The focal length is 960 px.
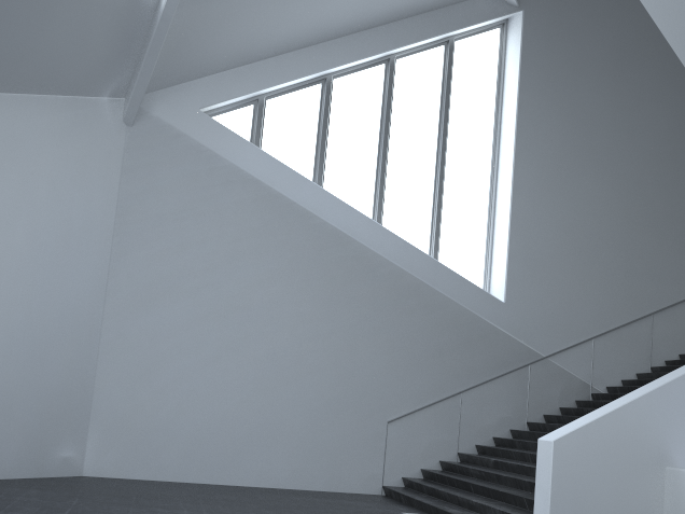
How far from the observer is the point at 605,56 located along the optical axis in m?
20.1

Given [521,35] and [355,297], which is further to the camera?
[521,35]

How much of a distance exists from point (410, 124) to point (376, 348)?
14.8 ft

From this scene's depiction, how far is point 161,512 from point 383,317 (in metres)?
7.07

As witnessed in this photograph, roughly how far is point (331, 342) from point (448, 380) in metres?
2.49

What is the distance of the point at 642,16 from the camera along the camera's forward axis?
816 inches

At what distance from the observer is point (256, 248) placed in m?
16.1

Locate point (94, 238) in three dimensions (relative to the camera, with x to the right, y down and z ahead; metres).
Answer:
(-3.82, -0.28, 14.51)

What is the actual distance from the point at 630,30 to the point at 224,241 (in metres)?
10.3

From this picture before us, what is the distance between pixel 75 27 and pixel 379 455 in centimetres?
879

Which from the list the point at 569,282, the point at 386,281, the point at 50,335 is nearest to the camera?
the point at 50,335

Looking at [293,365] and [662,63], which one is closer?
[293,365]

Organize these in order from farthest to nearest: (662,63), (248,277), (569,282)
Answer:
1. (662,63)
2. (569,282)
3. (248,277)

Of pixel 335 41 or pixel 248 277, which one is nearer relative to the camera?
pixel 248 277

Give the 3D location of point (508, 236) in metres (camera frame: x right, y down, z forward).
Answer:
(3.18, -0.39, 18.54)

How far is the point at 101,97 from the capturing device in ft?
48.1

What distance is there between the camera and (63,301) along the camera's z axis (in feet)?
45.4

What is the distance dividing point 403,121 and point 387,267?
3071 millimetres

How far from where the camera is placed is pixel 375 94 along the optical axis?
18200 mm

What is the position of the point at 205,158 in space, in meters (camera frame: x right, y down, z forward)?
(-2.29, -1.63, 15.83)

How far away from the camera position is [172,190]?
1551 cm

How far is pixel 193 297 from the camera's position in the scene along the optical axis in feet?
50.8

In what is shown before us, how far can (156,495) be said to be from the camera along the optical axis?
41.7 feet
